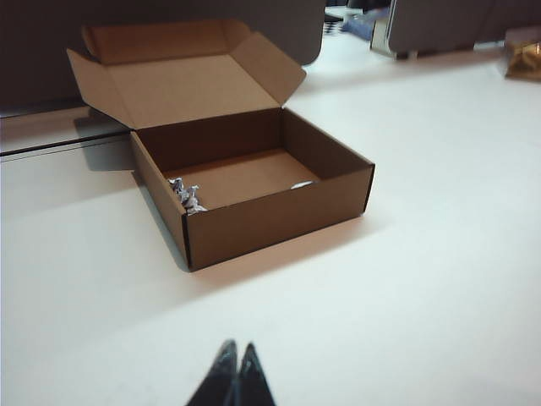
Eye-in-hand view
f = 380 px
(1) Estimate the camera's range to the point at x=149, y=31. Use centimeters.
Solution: Roughly 58.7 cm.
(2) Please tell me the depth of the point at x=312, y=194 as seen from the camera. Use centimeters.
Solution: Roughly 36.6 cm.
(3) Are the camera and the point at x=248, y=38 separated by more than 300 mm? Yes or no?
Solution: Yes.
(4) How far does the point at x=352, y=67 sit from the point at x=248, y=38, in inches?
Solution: Roughly 14.6 in.
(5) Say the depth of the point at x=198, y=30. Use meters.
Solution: Roughly 0.619 m.
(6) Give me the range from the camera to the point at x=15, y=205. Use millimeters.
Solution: Roughly 416 mm.
